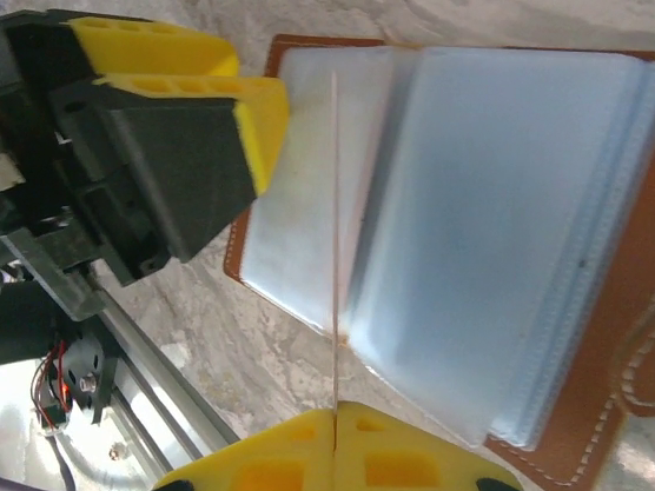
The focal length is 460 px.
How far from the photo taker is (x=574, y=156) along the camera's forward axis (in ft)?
0.341

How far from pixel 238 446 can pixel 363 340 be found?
7.4 cm

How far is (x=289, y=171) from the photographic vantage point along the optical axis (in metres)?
0.171

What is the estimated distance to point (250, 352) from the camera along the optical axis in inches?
8.29

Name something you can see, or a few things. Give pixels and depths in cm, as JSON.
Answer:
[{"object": "brown leather wallet", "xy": [654, 219], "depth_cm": 9.7}, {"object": "thin pale card", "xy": [336, 206], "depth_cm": 14.9}]

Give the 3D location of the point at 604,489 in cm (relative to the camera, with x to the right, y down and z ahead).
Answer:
(7.0, 6.1, 11.3)

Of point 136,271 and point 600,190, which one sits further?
point 136,271

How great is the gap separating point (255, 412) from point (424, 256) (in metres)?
0.125

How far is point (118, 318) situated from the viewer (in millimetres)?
312

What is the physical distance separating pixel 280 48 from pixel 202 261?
0.111m

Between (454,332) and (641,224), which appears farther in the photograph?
(454,332)

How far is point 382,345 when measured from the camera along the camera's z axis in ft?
0.449

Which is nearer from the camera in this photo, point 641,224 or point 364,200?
point 641,224

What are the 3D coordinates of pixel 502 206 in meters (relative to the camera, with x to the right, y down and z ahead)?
(0.044, -0.010, 0.115)

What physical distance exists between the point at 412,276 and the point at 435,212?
0.063ft

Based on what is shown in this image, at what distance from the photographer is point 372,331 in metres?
0.140

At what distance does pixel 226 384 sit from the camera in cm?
22.5

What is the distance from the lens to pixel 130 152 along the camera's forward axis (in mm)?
128
